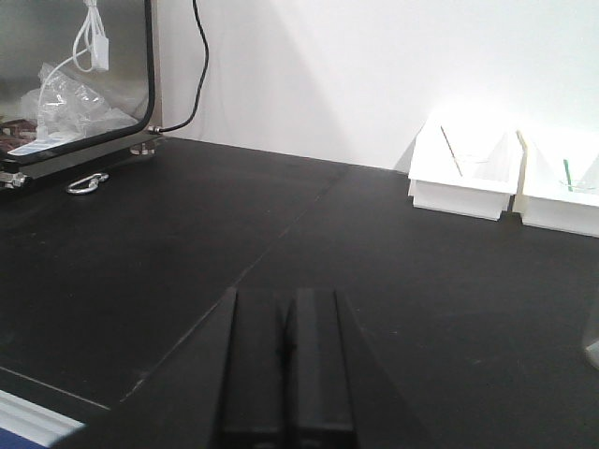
- Please give distance of the surface at (x=458, y=234) from the surface at (x=243, y=113). [cm] Format: JSON
- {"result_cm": 54.4}
- Which is the more faraway one, the surface at (x=243, y=113) or the surface at (x=388, y=285)? Format: JSON
- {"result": "surface at (x=243, y=113)"}
- Can you see whether the surface at (x=119, y=148) or the surface at (x=458, y=234) is farther from the camera? Format: JSON
- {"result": "surface at (x=119, y=148)"}
- How far away does the surface at (x=489, y=18) sit from the point where this was shot (cm)? Format: JSON
- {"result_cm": 80.5}
- Guess how far the surface at (x=412, y=241) is from the lens. [cm] Format: JSON
- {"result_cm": 64.0}
- What distance is the surface at (x=576, y=186) from the camera at (cm)? Format: JSON
- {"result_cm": 77.5}
